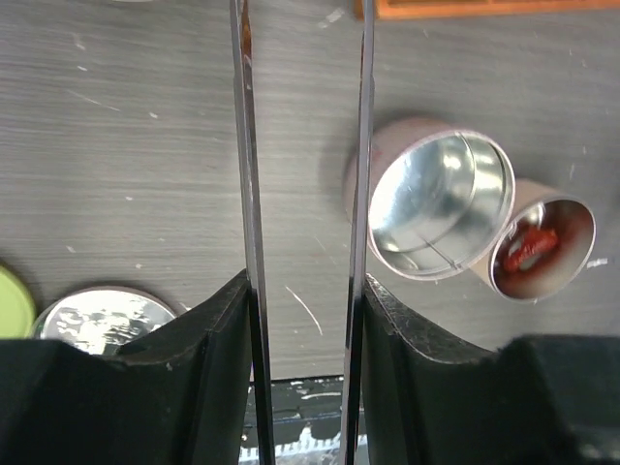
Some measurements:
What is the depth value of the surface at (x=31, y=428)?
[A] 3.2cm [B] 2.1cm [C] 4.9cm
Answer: A
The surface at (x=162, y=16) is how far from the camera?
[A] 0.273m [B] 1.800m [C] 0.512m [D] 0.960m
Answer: A
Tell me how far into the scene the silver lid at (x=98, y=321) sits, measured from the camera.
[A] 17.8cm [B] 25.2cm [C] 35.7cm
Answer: C
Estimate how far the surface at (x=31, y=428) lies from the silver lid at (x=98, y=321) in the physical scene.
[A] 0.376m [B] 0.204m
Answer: A
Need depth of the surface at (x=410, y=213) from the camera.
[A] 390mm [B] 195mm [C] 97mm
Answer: A
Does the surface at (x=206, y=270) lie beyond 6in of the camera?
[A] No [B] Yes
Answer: B
